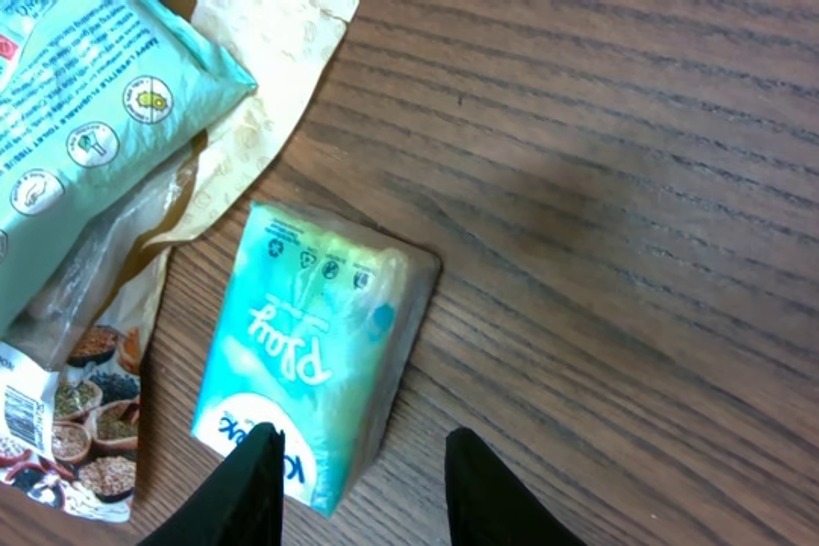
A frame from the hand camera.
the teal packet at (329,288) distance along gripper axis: 0.04 meters
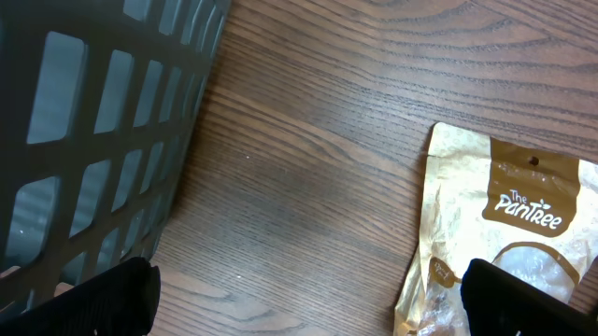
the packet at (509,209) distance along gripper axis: 0.12 meters
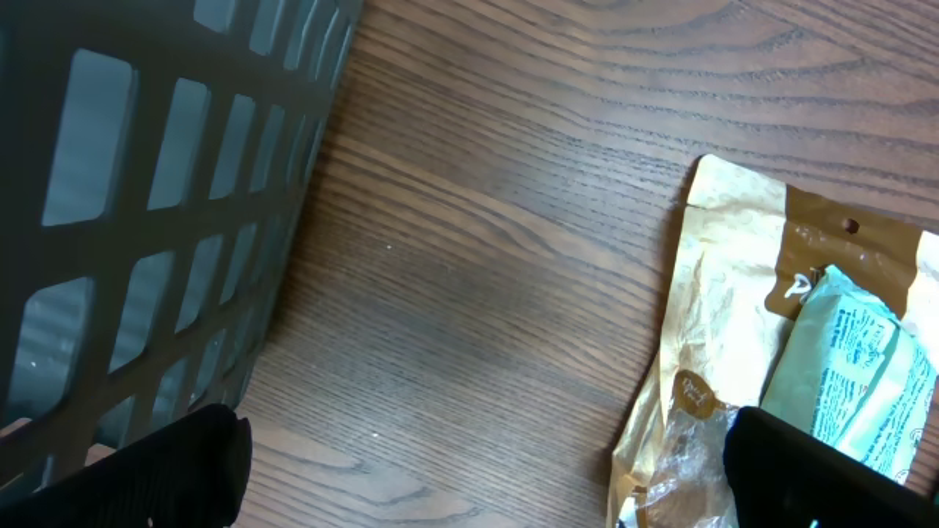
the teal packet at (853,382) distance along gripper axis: 0.08 meters
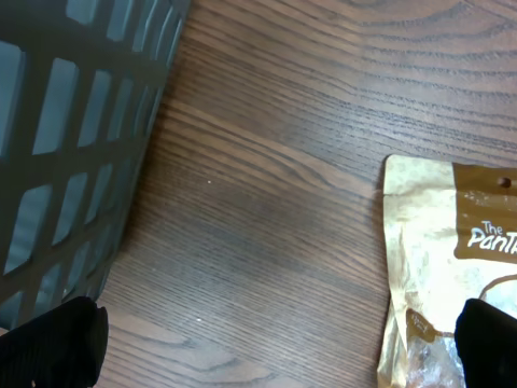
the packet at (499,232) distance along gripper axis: 0.12 meters
